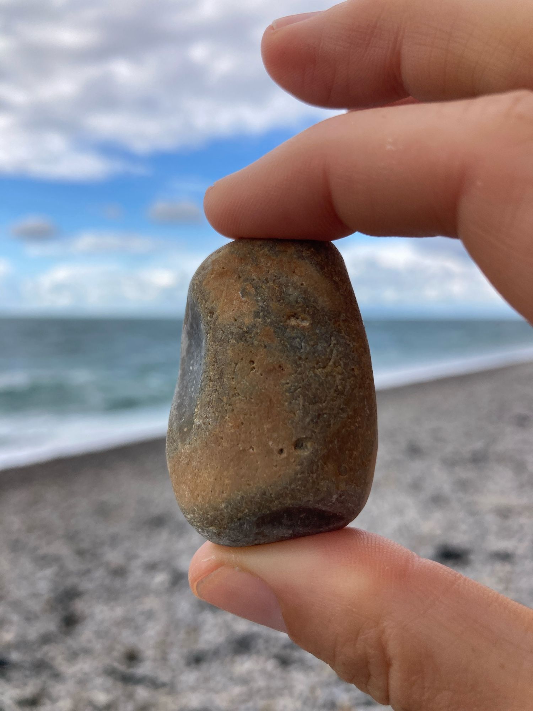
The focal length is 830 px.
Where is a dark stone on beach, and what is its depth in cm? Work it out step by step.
Position in the image: (271, 395)
Edges: (265, 542), (278, 241)
Span in the image = sqrt((278 - 265)^2 + (542 - 241)^2) = 301 px
True span: about 4.0 cm
Distance = focal length * true span / span in the image = 830 * 4.0 / 301 = 11.0 cm
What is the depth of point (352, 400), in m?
0.110
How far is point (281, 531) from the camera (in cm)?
11.1
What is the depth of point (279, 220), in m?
0.107
